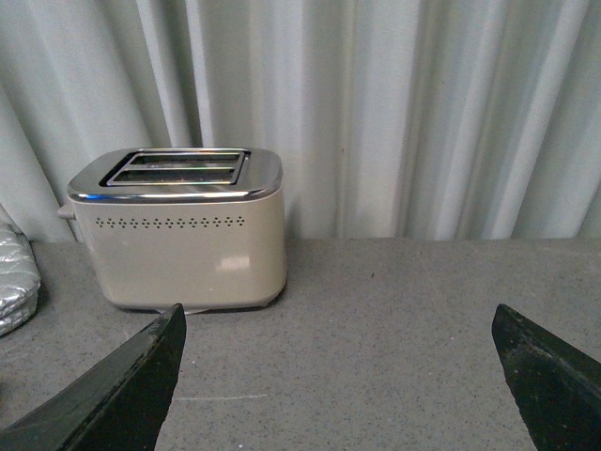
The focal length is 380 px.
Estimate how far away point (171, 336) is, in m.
0.088
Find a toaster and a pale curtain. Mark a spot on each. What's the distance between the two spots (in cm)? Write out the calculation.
Toaster: pixel (183, 239), depth ≈ 43.4 cm
Pale curtain: pixel (423, 113), depth ≈ 60.2 cm
Offset in the image plane ≈ 39.0 cm
Depth offset = 60.2 − 43.4 = 16.8 cm
Straight-line distance = √(offset in the image plane² + depth offset²) = √(39.0² + 16.8²) = 42.5 cm
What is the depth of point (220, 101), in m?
0.586
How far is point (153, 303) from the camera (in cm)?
48.7
